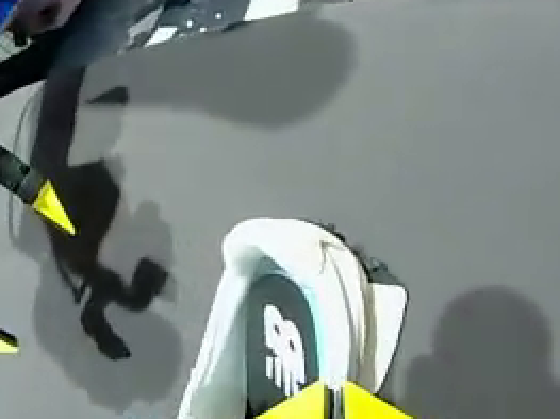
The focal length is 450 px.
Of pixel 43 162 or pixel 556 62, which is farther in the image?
pixel 43 162

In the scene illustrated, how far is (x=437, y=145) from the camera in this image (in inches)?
12.38

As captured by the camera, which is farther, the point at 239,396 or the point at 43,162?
the point at 43,162

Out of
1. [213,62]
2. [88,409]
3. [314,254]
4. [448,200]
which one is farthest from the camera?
[213,62]

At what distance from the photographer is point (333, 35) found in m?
0.40

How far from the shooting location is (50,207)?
270 mm

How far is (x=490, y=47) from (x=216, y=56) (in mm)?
281

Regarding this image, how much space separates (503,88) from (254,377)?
0.897 ft

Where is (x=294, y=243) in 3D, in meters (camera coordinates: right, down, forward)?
(0.007, 0.016, 0.214)

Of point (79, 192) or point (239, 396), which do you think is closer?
point (239, 396)

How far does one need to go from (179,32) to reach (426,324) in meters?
1.92

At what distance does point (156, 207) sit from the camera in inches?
16.28

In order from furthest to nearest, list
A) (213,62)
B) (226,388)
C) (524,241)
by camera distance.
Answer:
(213,62) → (524,241) → (226,388)

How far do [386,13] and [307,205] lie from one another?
0.20m

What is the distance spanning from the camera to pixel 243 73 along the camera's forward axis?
0.43 m

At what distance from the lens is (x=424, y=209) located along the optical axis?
11.83 inches

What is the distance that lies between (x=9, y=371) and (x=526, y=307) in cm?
52.5

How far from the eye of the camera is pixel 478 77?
32.1cm

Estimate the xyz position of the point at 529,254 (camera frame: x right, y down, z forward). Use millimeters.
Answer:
(158, 29, 256)

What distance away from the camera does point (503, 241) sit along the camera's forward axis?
10.52 inches

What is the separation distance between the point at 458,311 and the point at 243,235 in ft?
0.48

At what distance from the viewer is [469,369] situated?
24.6cm

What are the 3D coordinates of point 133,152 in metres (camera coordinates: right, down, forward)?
(-0.158, -0.061, 0.463)
